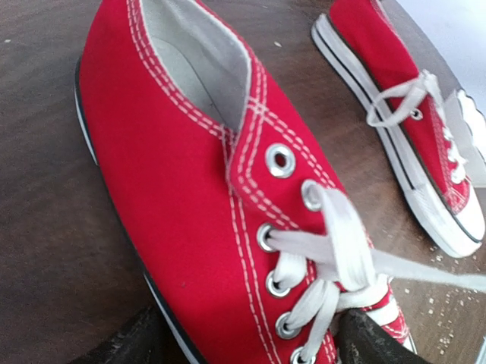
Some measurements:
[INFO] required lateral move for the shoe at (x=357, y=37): right
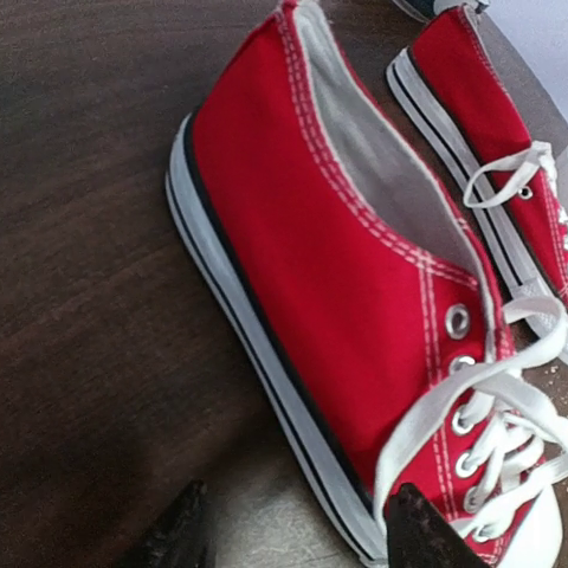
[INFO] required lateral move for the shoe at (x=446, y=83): right
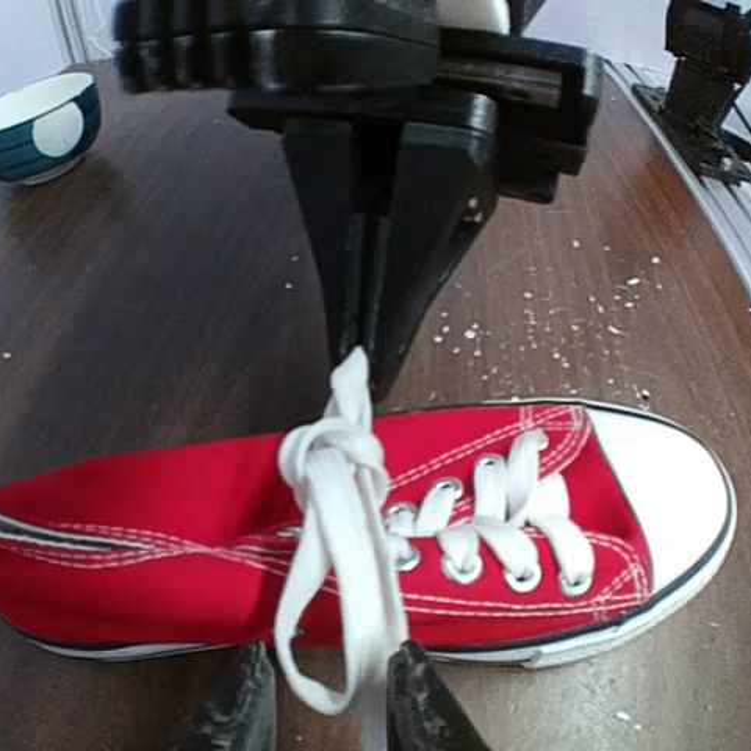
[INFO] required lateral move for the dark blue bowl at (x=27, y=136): left
